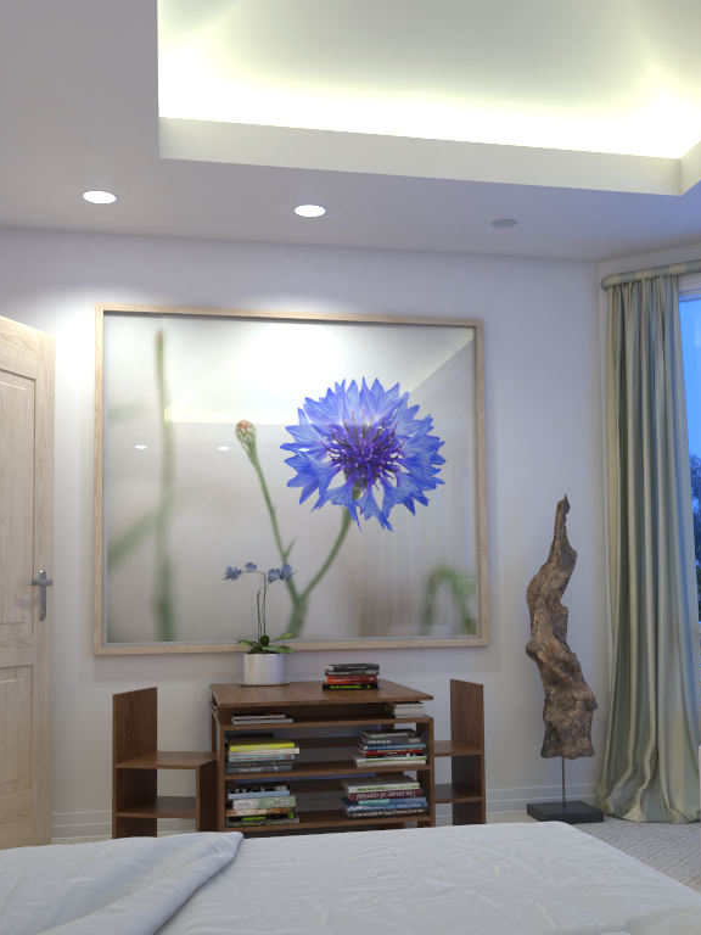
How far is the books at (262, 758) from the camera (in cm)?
373.7
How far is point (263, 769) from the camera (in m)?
3.72
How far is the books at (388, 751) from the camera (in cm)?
383.9
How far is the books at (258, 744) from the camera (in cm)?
374.2
